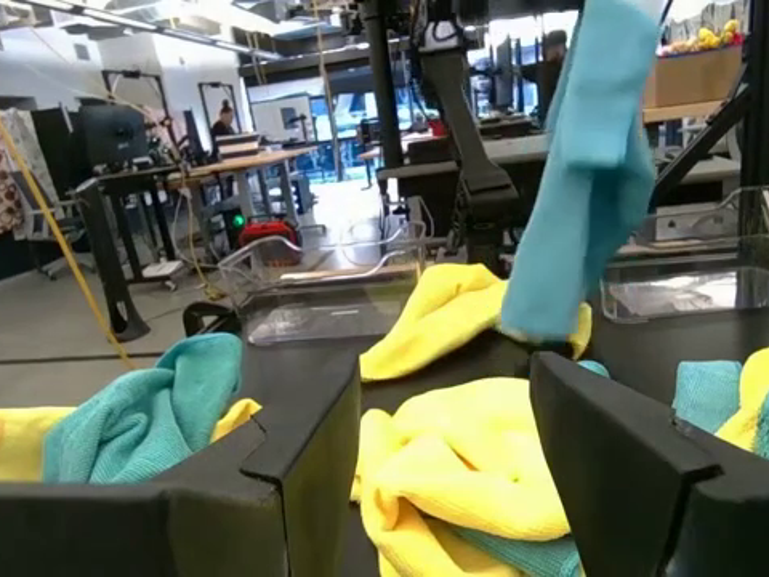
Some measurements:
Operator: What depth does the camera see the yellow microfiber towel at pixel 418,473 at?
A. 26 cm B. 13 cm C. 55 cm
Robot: A.
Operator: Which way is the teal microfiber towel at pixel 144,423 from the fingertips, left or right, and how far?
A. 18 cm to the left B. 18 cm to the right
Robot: A.
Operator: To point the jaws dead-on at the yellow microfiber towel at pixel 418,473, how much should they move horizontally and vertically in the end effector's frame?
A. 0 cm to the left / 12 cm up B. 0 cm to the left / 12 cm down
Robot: B.
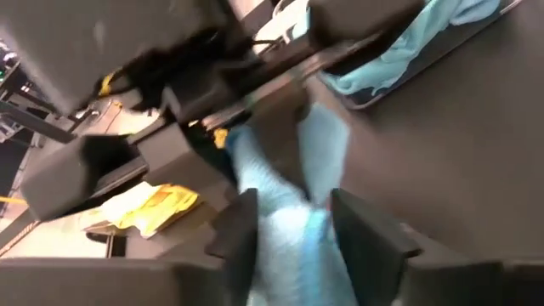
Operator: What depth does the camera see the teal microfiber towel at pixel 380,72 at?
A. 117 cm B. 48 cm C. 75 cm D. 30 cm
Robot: D.
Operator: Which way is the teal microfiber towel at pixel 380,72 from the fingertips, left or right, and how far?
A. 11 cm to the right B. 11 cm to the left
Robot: A.
